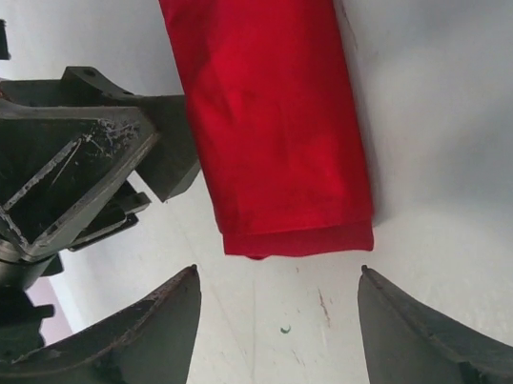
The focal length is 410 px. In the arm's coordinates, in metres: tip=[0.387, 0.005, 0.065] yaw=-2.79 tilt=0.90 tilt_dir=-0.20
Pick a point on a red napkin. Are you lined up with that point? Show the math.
Red napkin: at (257, 51)
Spot straight below the gripper: (351, 238)
Offset right in the image: about -0.046 m
Offset up in the image: about 0.071 m
Image right, in the arm's axes = (cos(yaw), sin(yaw)) = (cos(-2.79), sin(-2.79)) = (-0.939, -0.344)
Image up, in the arm's axes = (-sin(yaw), cos(yaw)) = (0.344, -0.939)
Move = offset right * image right + offset up * image up = -0.046 * (-0.939, -0.344) + 0.071 * (0.344, -0.939) = (0.068, -0.051) m
Target = tip + move = (0.387, 0.005) + (0.068, -0.051) = (0.455, -0.046) m
Length of the move = sqrt(0.068^2 + (-0.051)^2) = 0.085 m
Lined up (within 0.02 m)? 0.085 >= 0.02, so no
